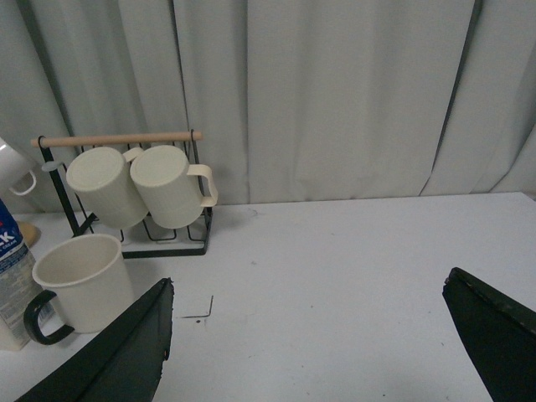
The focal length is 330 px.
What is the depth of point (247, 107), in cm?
53.1
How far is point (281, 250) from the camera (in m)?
0.528
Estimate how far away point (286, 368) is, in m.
0.357
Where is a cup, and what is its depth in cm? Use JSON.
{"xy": [85, 293], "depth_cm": 35.8}
